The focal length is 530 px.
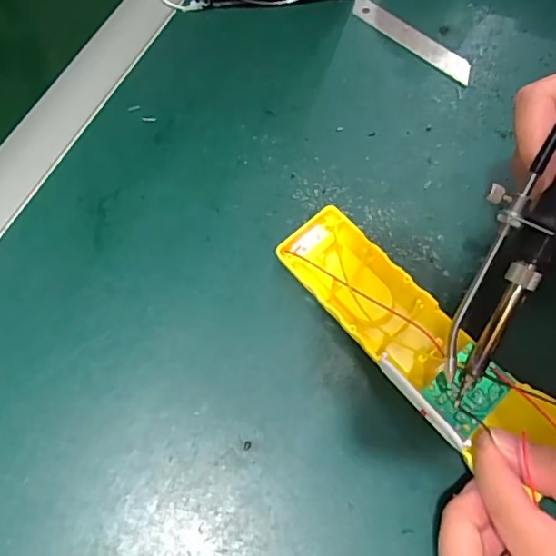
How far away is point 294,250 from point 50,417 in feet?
0.50

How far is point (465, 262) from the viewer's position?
0.989 ft

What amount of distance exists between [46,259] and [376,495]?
0.700ft

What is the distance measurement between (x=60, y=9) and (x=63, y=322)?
89.3 centimetres

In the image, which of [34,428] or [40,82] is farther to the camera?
[40,82]

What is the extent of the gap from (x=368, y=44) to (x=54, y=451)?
1.027 feet

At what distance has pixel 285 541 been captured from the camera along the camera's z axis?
10.20 inches

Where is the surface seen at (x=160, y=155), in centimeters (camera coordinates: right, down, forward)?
(-7.5, -7.8, 32.7)

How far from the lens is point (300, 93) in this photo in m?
0.34

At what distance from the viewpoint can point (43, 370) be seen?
28.3cm

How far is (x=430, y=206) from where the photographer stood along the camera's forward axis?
0.31m

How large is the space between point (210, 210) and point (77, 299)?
0.09 m

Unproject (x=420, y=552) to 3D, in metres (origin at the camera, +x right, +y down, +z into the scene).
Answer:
(0.062, 0.119, 0.256)

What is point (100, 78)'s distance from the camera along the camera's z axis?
346 millimetres

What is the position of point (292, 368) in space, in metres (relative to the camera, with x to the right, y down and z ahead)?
(0.007, 0.045, 0.287)

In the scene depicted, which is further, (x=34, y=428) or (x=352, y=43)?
(x=352, y=43)

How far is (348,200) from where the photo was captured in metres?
0.32

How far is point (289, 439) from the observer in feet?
0.90

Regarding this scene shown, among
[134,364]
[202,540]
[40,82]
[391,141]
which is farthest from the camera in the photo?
[40,82]

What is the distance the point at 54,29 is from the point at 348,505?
40.61 inches

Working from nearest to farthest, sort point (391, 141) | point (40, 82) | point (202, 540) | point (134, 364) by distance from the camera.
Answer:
point (202, 540), point (134, 364), point (391, 141), point (40, 82)

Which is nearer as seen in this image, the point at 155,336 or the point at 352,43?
the point at 155,336

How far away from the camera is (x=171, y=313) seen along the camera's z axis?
11.68 inches
